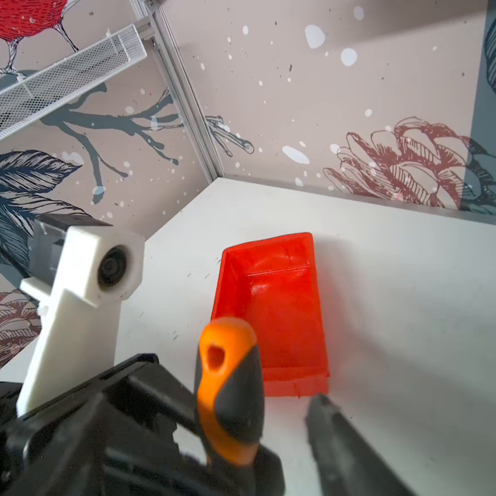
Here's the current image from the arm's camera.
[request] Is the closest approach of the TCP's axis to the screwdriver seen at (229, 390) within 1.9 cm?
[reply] yes
